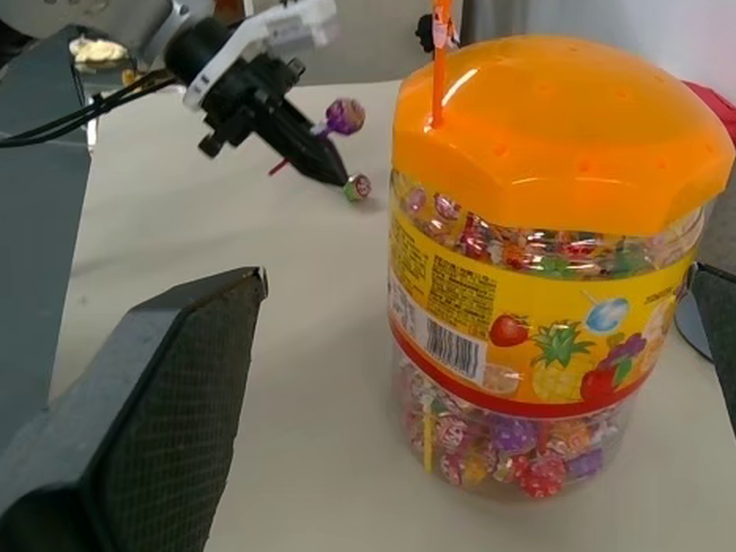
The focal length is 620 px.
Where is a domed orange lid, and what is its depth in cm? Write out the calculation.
Pixel: (565, 133)
Endpoints: (394, 122), (732, 145)
Span in the image = √((732 - 394)² + (145 - 122)²) = 339 px
True span ≈ 13.5 cm
Distance = focal length · true span / span in the image = 620 · 13.5 / 339 = 24.7 cm
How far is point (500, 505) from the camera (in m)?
0.321
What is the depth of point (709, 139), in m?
0.235
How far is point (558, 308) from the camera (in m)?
0.246
